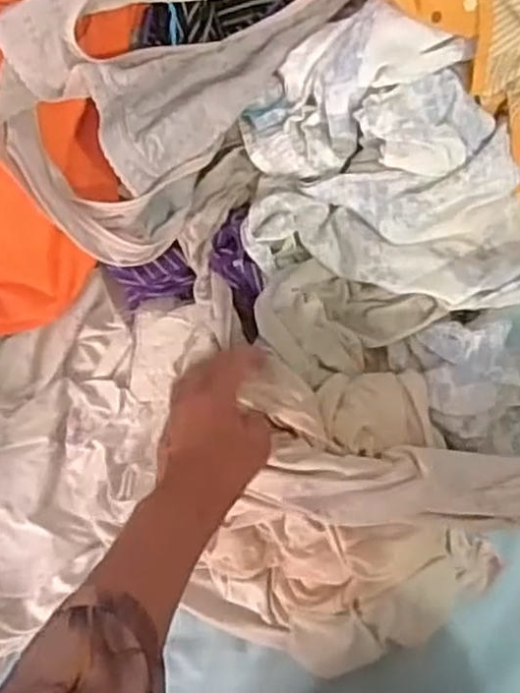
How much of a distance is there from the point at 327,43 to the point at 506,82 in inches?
5.54

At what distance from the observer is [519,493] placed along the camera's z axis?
61.6 cm

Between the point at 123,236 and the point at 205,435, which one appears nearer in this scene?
the point at 205,435

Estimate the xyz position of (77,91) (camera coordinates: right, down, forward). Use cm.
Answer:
(-15.2, -21.2, 63.9)

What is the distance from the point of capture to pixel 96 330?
707 millimetres

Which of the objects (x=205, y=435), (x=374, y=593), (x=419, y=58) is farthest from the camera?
(x=374, y=593)

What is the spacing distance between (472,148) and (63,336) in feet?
1.263

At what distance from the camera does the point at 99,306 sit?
70.0 cm

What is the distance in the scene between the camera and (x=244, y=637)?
0.711m

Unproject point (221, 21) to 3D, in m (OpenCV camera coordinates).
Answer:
(-0.033, -0.281, 0.660)

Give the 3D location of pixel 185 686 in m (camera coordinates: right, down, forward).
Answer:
(-0.070, 0.319, 0.744)

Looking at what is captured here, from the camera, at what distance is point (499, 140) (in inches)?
23.05

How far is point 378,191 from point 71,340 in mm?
305

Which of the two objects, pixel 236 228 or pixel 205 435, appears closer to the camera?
pixel 205 435

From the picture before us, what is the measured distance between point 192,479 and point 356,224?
0.248 meters

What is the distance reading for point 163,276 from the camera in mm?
656

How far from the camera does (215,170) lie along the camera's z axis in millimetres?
667

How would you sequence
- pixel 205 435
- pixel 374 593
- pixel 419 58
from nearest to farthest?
pixel 205 435, pixel 419 58, pixel 374 593

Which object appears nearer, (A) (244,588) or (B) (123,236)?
(B) (123,236)

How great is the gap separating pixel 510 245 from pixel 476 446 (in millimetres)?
172

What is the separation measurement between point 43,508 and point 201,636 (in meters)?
0.186

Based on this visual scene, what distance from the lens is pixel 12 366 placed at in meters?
0.710

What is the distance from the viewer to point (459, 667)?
2.292 ft
